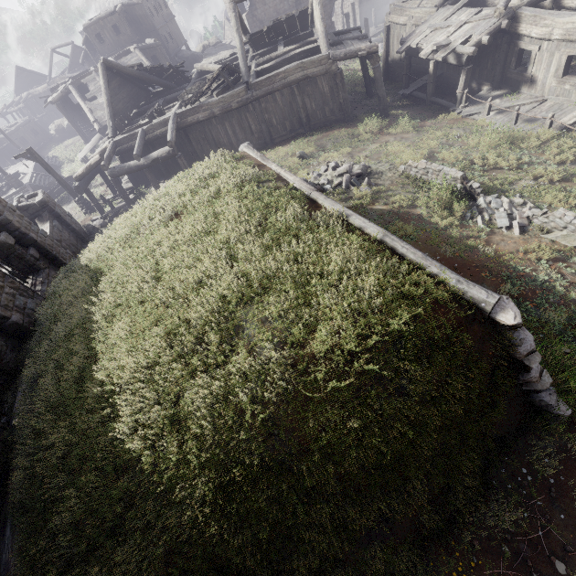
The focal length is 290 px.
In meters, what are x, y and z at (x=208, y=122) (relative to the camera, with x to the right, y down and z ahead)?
(-4.76, -9.81, 17.46)

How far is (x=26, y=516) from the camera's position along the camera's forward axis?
3992 millimetres

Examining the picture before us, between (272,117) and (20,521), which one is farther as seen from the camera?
(272,117)

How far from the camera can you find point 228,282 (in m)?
4.44

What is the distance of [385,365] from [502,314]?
156 cm

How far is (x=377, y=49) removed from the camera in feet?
49.1

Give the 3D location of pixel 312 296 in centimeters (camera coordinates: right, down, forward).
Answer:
(34, 12, 414)

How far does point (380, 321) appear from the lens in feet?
11.8

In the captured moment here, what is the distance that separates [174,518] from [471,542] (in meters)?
4.05

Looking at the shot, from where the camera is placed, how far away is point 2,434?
526 centimetres

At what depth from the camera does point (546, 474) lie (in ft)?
14.8

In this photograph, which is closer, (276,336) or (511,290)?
(276,336)

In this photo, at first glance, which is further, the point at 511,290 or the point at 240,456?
the point at 511,290

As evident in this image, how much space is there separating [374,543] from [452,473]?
1401 mm

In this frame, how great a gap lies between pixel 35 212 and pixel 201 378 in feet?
55.1

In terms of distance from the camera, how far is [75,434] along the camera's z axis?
4.06 meters

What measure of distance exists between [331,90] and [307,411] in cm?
1799

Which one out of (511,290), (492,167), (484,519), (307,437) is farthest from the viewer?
(492,167)

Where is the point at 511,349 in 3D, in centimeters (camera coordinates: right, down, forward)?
(286, 79, 373)

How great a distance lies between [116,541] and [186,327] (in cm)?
259

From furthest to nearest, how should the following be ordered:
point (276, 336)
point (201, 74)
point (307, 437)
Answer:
point (201, 74)
point (276, 336)
point (307, 437)

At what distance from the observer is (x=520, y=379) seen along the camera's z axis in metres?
4.29

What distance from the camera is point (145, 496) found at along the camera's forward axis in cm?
355
